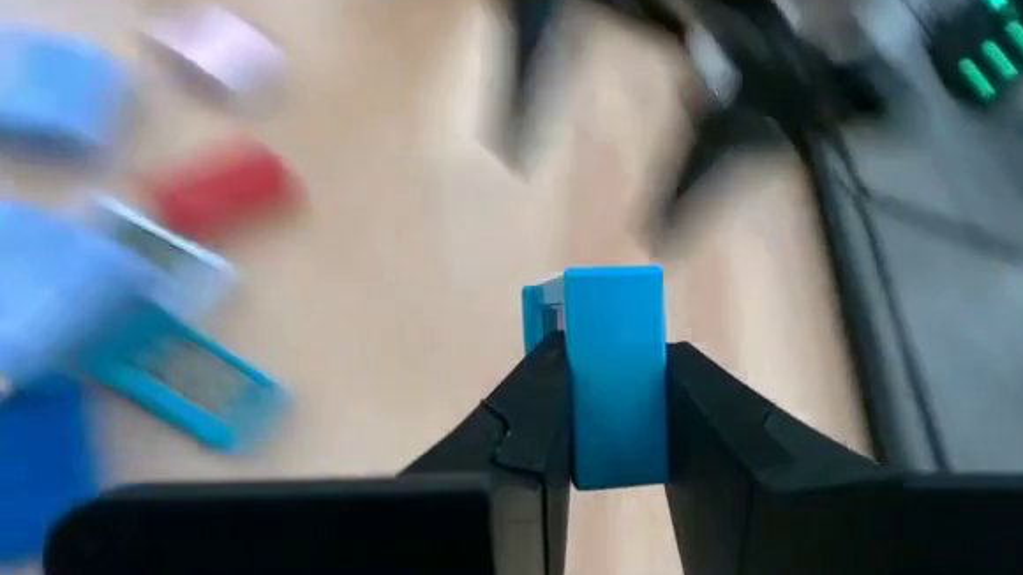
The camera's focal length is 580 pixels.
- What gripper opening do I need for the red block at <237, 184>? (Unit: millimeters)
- About 66 mm, judging by the image.
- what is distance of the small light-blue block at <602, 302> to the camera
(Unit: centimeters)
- Somewhere near 9.2 cm.
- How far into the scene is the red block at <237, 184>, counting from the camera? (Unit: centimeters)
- That's 30.1 cm.
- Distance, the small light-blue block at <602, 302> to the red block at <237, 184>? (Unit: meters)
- About 0.278 m apart.
